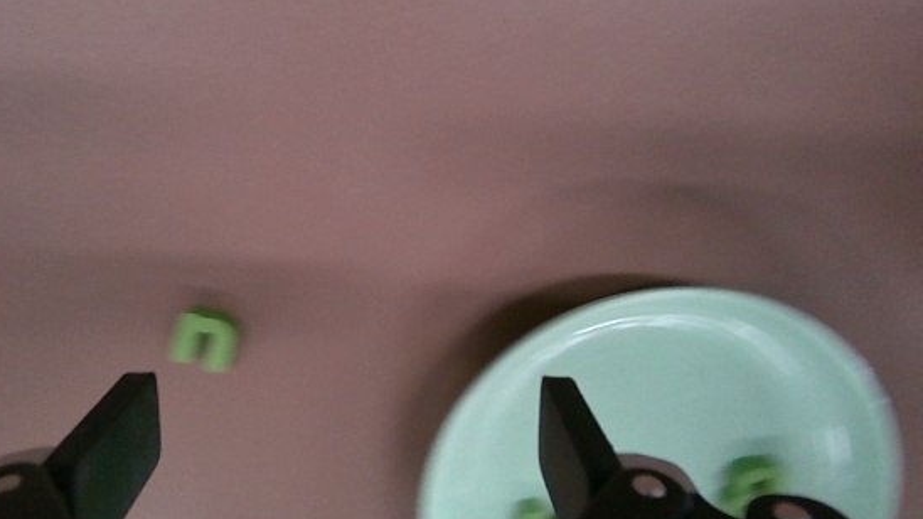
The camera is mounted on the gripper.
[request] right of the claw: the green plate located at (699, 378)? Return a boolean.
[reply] True
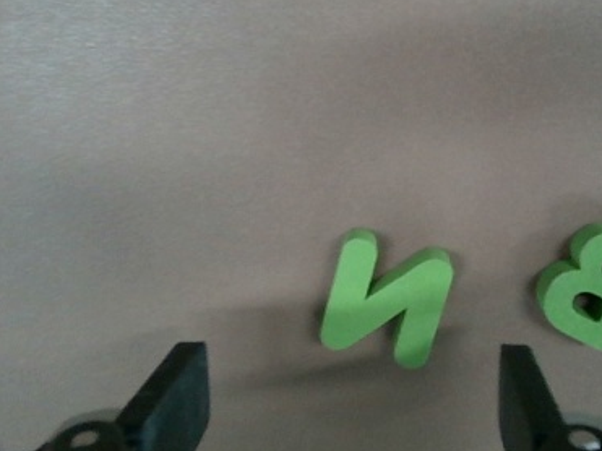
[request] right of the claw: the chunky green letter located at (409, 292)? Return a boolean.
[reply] True
